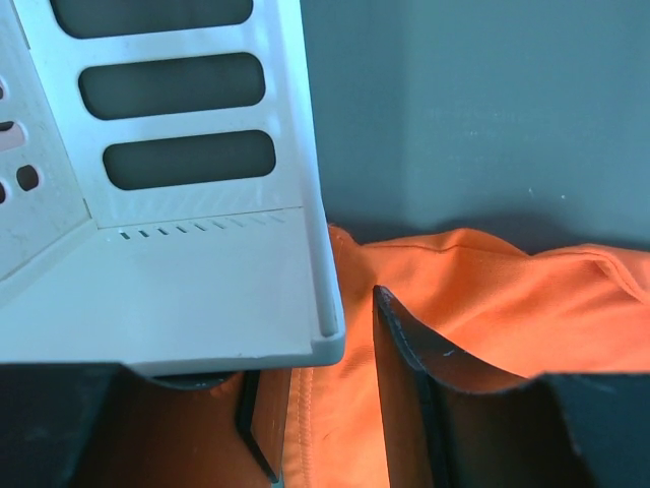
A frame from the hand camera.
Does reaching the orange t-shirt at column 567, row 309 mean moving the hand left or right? That's right.
